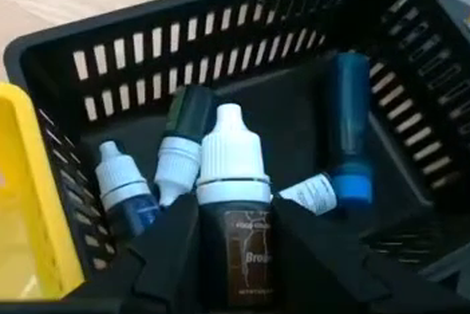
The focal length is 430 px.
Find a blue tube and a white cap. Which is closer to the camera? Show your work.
Blue tube: pixel (350, 89), depth ~ 18.3 cm
White cap: pixel (123, 184), depth ~ 15.1 cm
Comparison: 15.1 < 18.3
Answer: white cap
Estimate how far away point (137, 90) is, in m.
0.181
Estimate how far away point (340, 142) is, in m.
0.174
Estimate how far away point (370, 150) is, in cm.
18.9
